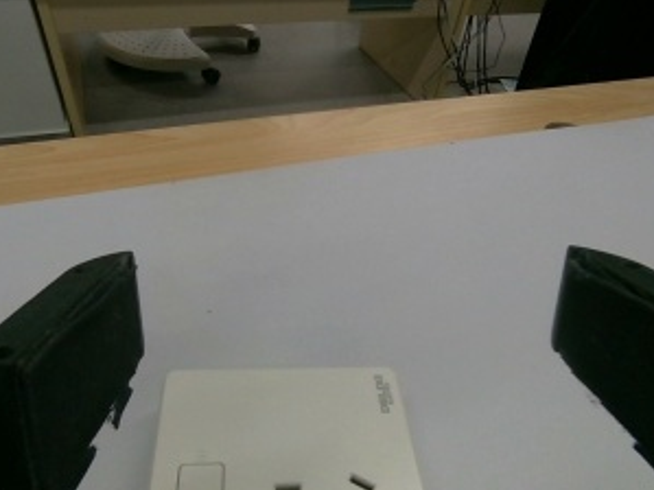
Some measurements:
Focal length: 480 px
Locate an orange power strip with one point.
I don't see the orange power strip anywhere in the frame.
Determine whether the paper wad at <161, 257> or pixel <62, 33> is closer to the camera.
I don't see a paper wad.
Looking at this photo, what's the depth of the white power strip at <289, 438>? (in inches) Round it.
Roughly 6 inches from the viewpoint.
